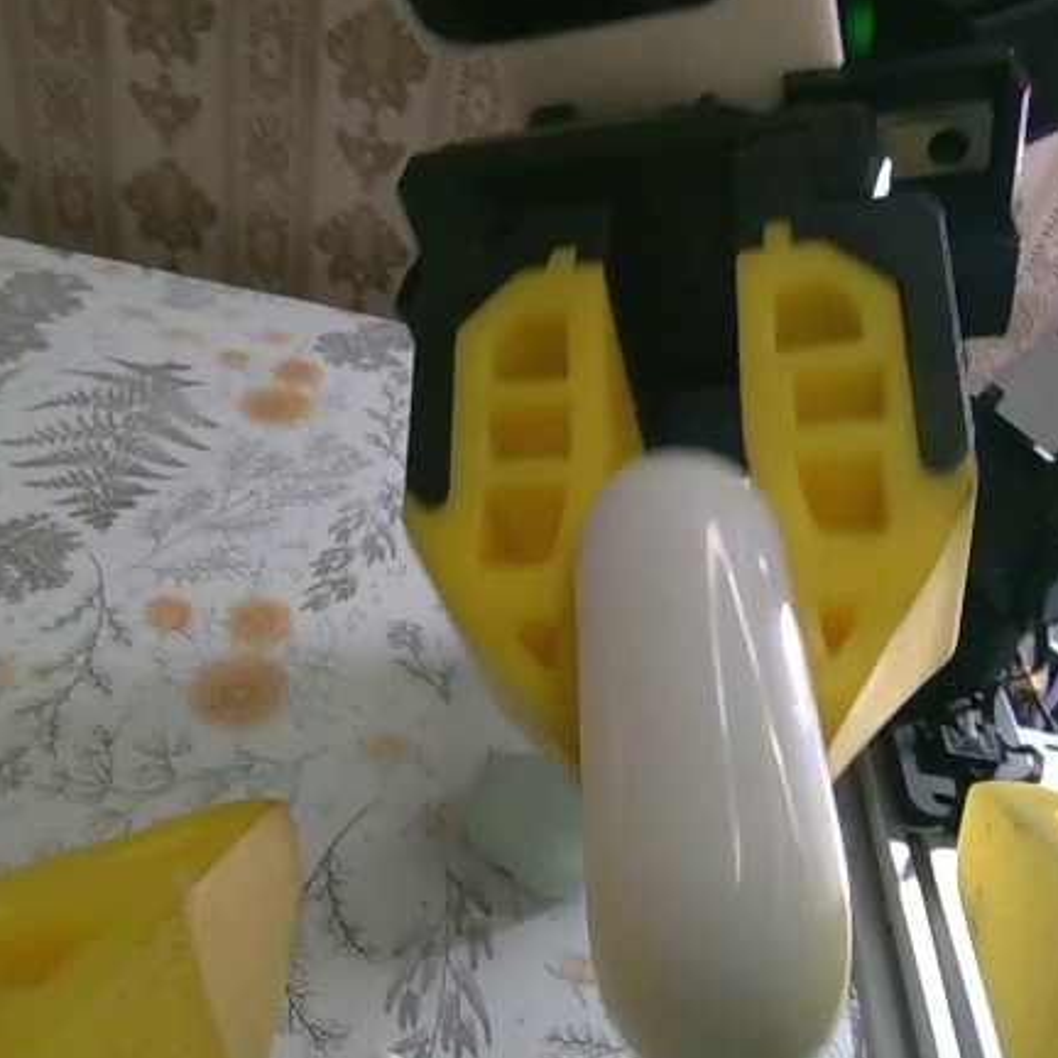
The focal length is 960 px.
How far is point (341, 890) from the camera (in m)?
0.339
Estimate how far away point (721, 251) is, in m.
0.143
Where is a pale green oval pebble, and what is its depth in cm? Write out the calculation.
Position in the image: (522, 806)
Opposite edges: (525, 755), (525, 885)
Apparent size = 885 - 755 = 130 px
Physical size ≈ 4.8 cm
Distance = focal length · physical size / apparent size = 960 · 4.8 / 130 = 35.4 cm
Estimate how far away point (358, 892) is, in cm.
33.9
